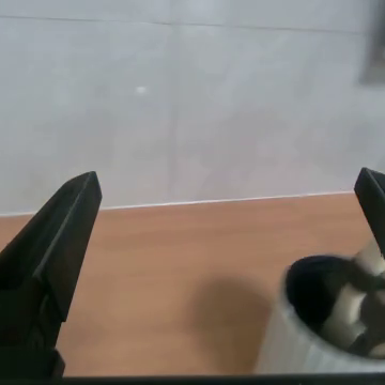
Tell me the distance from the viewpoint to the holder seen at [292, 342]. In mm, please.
The camera is 355 mm from the holder seen at [292, 342].
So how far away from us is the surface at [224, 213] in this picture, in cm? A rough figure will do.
Depth: 85 cm.
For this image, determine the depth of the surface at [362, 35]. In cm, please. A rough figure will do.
Maybe 75 cm.
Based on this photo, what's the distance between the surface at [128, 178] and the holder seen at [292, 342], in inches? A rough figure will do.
Roughly 22 in.
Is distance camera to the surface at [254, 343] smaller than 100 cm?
yes
